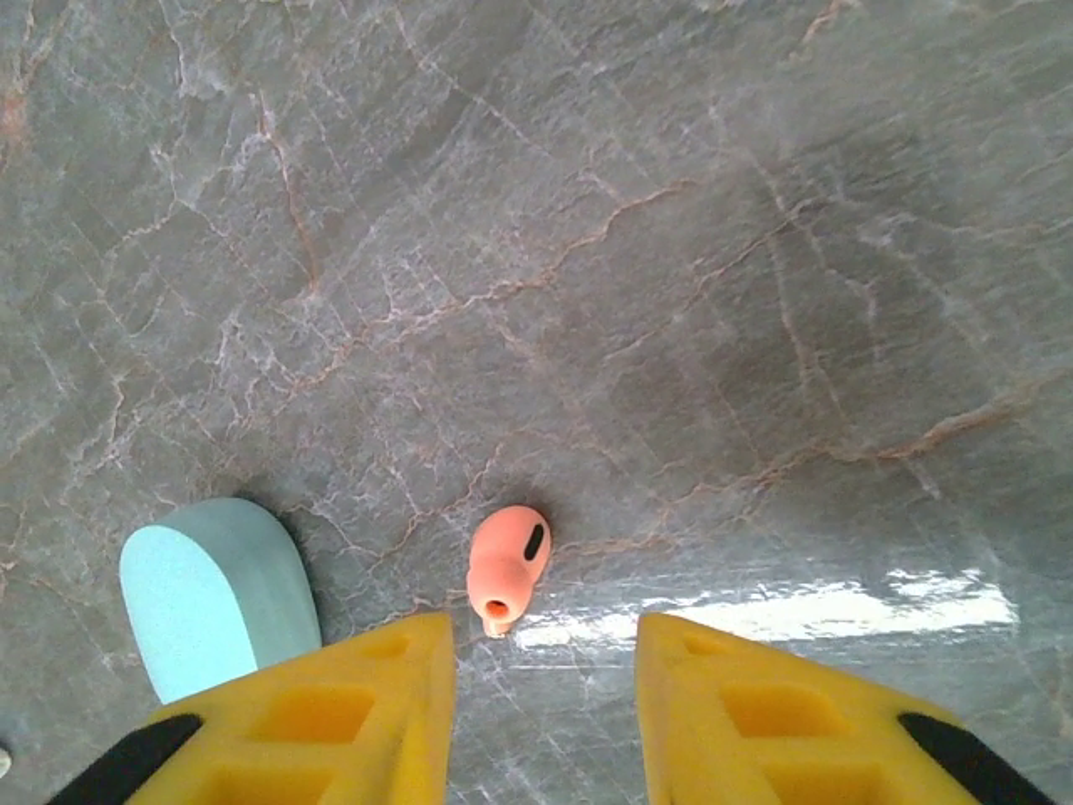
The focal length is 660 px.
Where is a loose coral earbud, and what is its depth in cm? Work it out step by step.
Position in the image: (507, 567)
Opposite edges: (479, 616), (530, 507)
Size in the image = √((530 - 479)² + (616 - 507)²) = 120 px
Real size ≈ 2.3 cm
Depth = focal length · real size / size in the image = 660 · 2.3 / 120 = 12.6 cm
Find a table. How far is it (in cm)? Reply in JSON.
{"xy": [755, 252], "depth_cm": 10.6}
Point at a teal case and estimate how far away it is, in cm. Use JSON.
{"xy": [218, 596], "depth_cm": 14.3}
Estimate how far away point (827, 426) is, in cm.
10.8
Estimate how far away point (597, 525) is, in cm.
12.9
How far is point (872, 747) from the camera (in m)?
0.06
